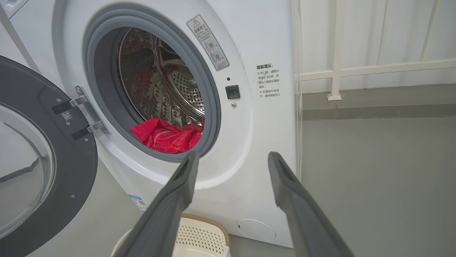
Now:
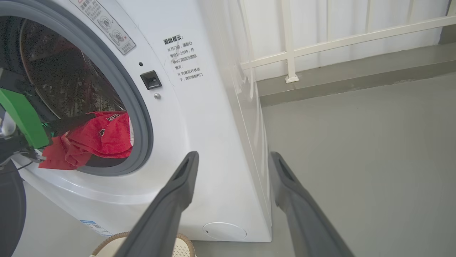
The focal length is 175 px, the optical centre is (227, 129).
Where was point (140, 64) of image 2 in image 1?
[228, 79]
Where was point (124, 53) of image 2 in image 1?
[217, 69]
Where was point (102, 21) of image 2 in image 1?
[208, 43]
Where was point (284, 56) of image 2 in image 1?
[330, 74]
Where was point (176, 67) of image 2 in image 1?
[259, 87]
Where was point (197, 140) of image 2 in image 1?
[258, 144]
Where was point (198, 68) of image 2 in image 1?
[277, 90]
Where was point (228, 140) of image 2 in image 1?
[285, 149]
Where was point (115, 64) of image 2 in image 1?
[207, 75]
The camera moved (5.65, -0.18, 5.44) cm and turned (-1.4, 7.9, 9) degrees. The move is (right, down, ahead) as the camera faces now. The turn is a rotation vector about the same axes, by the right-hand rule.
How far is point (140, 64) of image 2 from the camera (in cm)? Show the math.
In image 1: (228, 79)
Lens distortion: small
Corrected for the turn = (228, 79) rotated by (1.4, -7.9, -9) degrees = (195, 76)
Disparity in x = 195 - 140 = 55 px
Pixels from centre = 195 - 227 = -32 px
Depth = (focal length * move right - pixels from centre * move ahead) / disparity = (175 * 5.65 - (-32) * 5.44) / 55 = (988.75 - (-174.08)) / 55 = 1162.83 / 55 = 21.1 cm
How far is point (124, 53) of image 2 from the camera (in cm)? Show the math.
In image 1: (217, 69)
Lens distortion: small
Corrected for the turn = (217, 69) rotated by (1.4, -7.9, -9) degrees = (182, 67)
Disparity in x = 182 - 124 = 58 px
Pixels from centre = 182 - 227 = -45 px
Depth = (focal length * move right - pixels from centre * move ahead) / disparity = (175 * 5.65 - (-45) * 5.44) / 58 = (988.75 - (-244.8)) / 58 = 1233.55 / 58 = 21.3 cm
